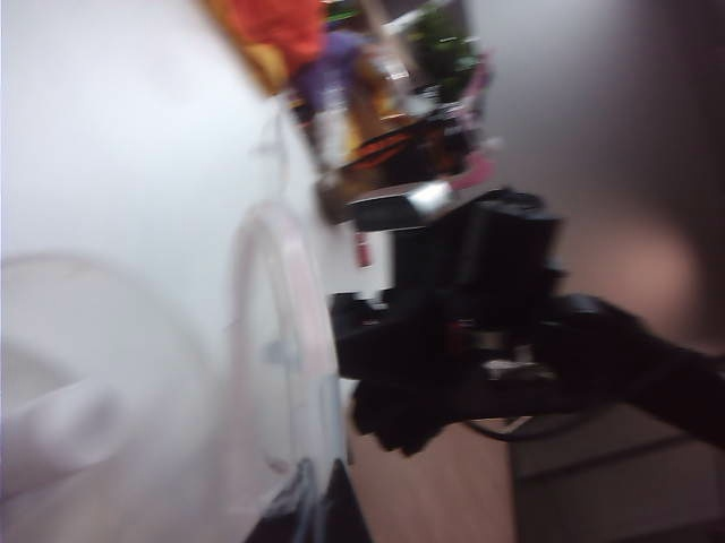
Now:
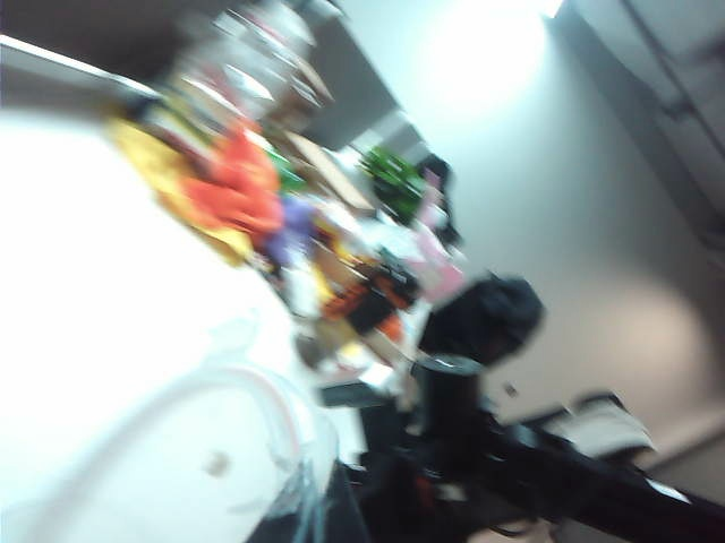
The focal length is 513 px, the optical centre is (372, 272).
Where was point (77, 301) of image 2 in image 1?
[80, 65]
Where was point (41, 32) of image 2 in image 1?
out of view
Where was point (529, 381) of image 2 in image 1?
hidden
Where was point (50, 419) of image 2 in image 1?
[38, 186]
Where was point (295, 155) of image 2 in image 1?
out of view
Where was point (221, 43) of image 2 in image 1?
out of view
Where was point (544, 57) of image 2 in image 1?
out of view
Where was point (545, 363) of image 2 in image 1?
hidden
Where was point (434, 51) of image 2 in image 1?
out of view
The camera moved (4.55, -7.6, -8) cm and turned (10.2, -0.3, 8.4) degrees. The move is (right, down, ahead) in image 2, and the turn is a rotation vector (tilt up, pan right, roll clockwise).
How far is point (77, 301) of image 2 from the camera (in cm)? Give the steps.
Match in image 1: (80, 65)
Lens distortion: small
With the camera's turn undone = (80, 65) rotated by (-10.2, 0.3, -8.4) degrees = (78, 207)
Shift in y = 207 - 301 = -94 px
Pixels from centre = 207 - 272 = -65 px
Depth = (focal length * move down - pixels from centre * move ahead) / shift = (513 * (-7.6) - (-65) * (-8)) / (-94) = (-3898.8 - 520) / (-94) = -4418.8 / (-94) = 47.0 cm
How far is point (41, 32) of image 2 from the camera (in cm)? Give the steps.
Match in image 1: out of view, so can't triangulate
Estimated depth: about 60.6 cm
